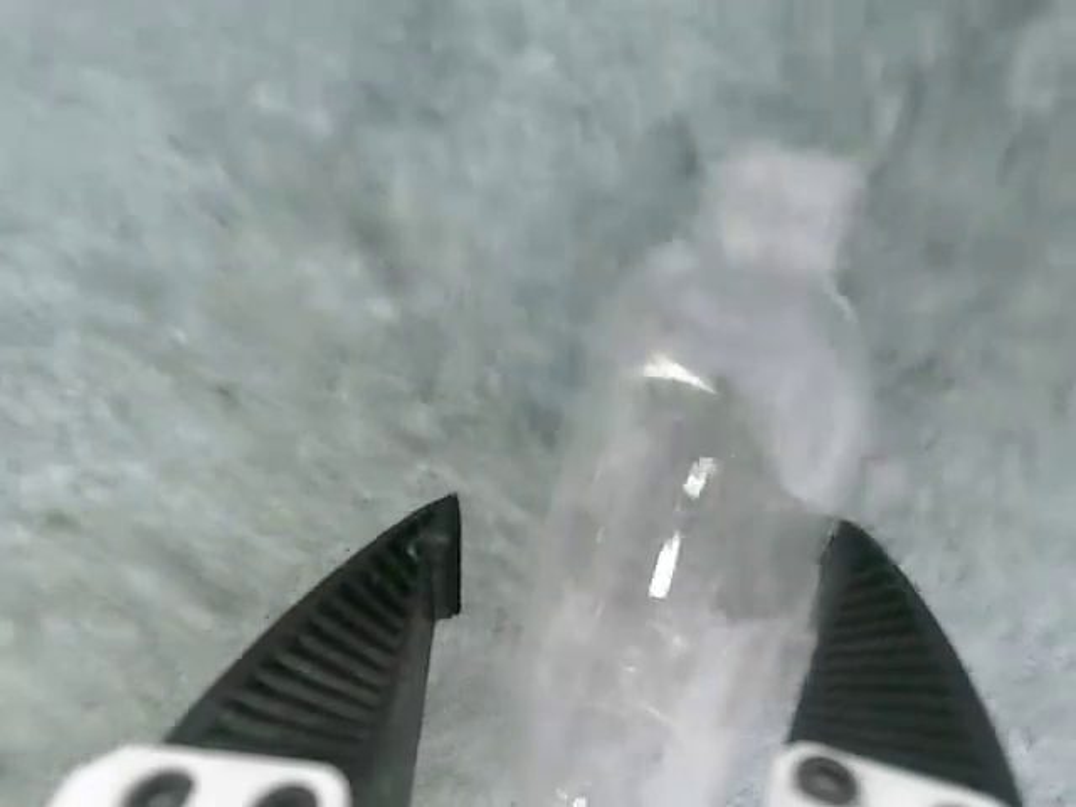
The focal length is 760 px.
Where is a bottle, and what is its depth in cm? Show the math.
Position in the image: (718, 427)
Edges: (567, 453), (832, 521)
Apparent size = sqrt((832 - 567)^2 + (521 - 453)^2) = 274 px
True size ≈ 5.1 cm
Depth = focal length * true size / apparent size = 760 * 5.1 / 274 = 14.1 cm
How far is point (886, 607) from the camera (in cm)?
9.9
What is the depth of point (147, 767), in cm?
7.6
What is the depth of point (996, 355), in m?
0.129
